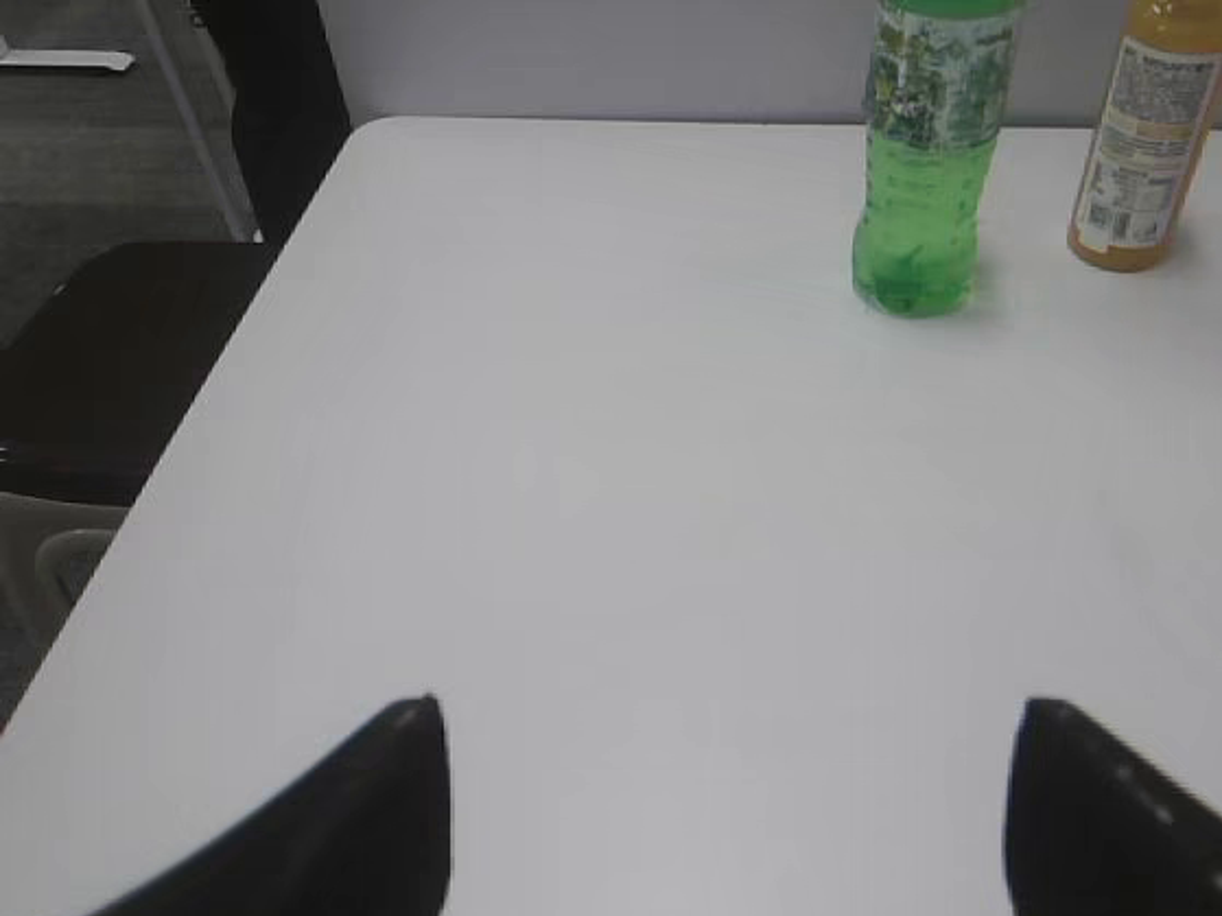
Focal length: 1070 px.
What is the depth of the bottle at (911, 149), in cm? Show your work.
Actual size ≈ 5.7 cm
Edges: (865, 142), (988, 163)
Apparent size = √((988 - 865)² + (163 - 142)²) = 125 px
Distance = focal length × actual size / apparent size = 1070 × 5.7 / 125 = 48.8 cm
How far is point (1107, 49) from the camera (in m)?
0.638
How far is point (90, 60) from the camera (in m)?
2.278
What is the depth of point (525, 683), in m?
0.399
